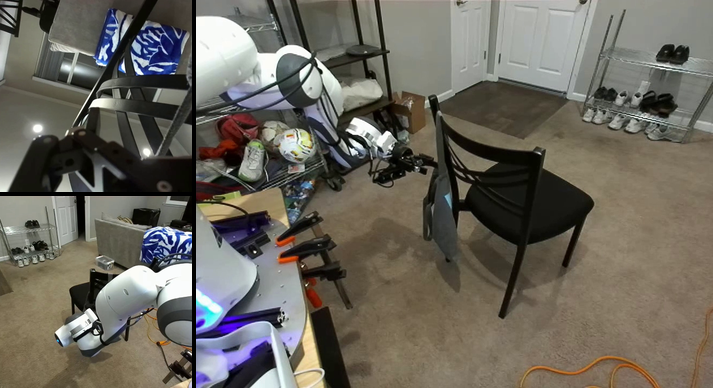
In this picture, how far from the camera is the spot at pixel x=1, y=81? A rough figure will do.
14 ft
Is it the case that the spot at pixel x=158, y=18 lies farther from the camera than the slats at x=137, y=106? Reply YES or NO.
YES
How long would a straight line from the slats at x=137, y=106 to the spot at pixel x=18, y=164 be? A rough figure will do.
8 ft
